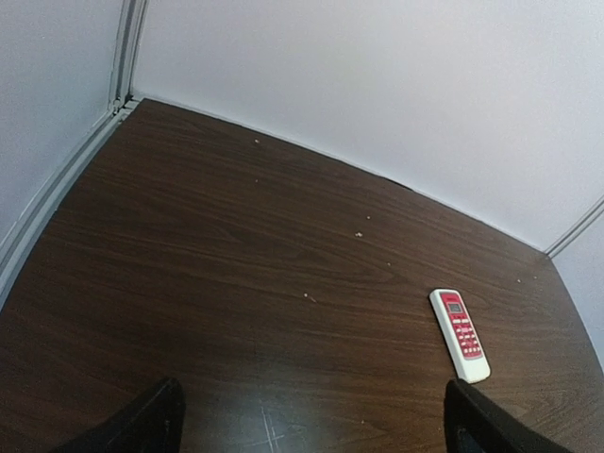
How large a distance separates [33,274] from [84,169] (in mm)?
145

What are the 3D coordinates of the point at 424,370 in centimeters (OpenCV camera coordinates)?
(12.7, 15.1, 31.9)

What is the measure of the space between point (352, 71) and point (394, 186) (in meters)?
0.22

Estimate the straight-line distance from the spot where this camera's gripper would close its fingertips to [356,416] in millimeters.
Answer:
199

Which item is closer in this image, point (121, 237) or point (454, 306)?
point (121, 237)

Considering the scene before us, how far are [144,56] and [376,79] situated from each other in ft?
1.24

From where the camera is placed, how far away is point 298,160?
485mm

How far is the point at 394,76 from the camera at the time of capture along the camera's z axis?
46.3 cm

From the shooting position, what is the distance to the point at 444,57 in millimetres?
435

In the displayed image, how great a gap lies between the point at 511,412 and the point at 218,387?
1.248 ft

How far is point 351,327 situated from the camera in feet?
1.05

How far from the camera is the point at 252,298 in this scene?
293 millimetres

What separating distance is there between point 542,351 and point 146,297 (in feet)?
2.04

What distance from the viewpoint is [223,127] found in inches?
18.07

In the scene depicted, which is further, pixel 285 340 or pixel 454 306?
pixel 454 306

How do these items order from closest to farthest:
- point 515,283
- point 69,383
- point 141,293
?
point 69,383 → point 141,293 → point 515,283

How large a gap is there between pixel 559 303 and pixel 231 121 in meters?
0.84

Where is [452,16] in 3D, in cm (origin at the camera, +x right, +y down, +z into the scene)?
(22.3, -34.4, 38.3)

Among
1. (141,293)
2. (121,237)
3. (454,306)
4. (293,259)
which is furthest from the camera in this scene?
(454,306)

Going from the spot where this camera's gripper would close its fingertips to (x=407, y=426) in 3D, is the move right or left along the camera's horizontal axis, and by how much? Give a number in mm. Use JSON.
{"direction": "right", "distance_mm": 94}

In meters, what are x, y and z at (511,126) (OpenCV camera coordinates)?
(0.406, -0.219, 0.527)

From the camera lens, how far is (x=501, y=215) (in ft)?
2.30

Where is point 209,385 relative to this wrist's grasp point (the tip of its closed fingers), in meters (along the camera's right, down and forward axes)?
(-0.081, 0.064, 0.129)

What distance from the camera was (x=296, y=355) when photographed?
0.897 feet

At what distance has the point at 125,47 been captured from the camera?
37.4 cm

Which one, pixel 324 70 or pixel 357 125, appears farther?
pixel 357 125

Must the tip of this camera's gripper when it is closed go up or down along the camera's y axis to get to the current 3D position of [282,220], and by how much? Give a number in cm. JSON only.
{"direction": "up", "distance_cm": 7.2}
